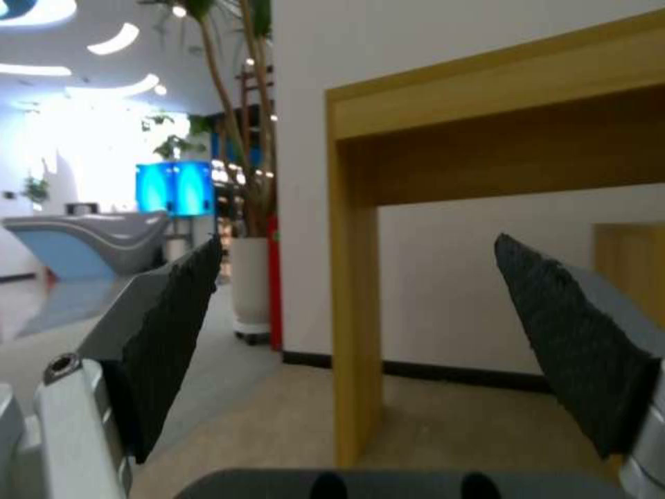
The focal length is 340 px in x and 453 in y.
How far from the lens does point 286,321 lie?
1.591m

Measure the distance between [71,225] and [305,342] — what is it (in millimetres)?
5717

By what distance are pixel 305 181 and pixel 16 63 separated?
5820 mm

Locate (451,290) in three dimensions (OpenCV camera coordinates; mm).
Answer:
(464, 122, 1317)

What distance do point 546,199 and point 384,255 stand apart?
0.612 m

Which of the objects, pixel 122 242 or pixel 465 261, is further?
pixel 122 242

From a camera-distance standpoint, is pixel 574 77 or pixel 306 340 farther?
pixel 306 340

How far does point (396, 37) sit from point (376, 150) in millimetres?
505

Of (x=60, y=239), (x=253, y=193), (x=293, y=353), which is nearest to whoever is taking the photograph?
(x=293, y=353)

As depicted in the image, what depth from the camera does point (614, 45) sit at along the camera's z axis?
61.9 cm

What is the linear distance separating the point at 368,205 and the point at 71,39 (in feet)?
17.689

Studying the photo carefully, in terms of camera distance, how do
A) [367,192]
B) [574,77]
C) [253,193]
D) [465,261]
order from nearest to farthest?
[574,77], [367,192], [465,261], [253,193]

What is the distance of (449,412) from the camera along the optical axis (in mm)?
1099

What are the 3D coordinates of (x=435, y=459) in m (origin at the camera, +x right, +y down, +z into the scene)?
(0.274, 0.425, 0.894)

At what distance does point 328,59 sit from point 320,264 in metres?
0.681

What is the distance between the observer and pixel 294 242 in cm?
156.9

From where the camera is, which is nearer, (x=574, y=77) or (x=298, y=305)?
(x=574, y=77)

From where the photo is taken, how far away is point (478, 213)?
127.9 cm

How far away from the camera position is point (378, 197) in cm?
113.8

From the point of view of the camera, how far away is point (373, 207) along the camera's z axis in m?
1.111

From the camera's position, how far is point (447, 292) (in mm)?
1322

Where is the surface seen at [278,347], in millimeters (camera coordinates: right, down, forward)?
(-295, 394, 1779)

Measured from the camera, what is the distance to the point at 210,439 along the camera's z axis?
3.431 ft
